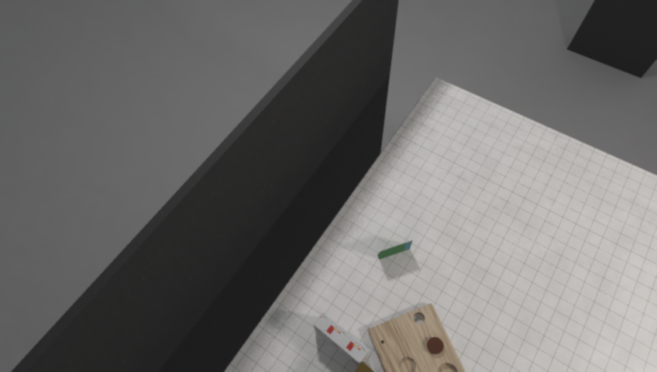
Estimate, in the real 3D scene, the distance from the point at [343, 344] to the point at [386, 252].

approx. 243 millimetres

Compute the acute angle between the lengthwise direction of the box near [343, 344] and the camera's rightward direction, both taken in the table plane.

approx. 39°

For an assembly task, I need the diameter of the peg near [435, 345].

approx. 36 millimetres

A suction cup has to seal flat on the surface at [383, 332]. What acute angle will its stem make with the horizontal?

approx. 90°

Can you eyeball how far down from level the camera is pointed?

approx. 61°

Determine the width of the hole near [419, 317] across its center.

approx. 27 millimetres

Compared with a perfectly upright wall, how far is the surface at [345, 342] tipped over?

approx. 90°

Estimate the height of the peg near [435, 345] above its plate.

approx. 8 millimetres

